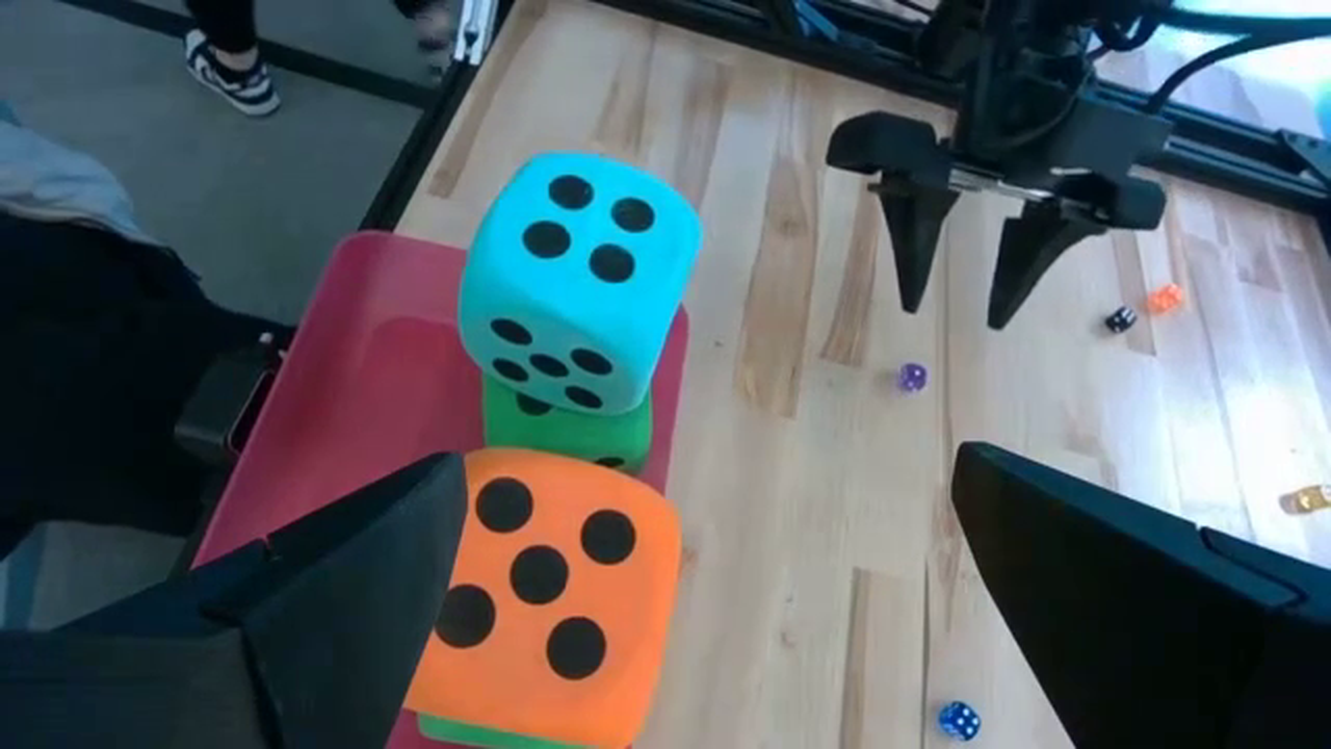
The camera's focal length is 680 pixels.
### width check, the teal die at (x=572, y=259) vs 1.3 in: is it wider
Yep

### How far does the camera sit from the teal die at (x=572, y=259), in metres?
Roughly 0.247 m

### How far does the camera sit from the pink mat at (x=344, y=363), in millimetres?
Roughly 368 mm

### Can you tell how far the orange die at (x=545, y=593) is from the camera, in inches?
Roughly 7.6 in

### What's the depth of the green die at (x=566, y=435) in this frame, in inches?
Roughly 12.0 in

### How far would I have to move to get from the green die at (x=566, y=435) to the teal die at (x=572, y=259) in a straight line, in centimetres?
Roughly 9.0 cm

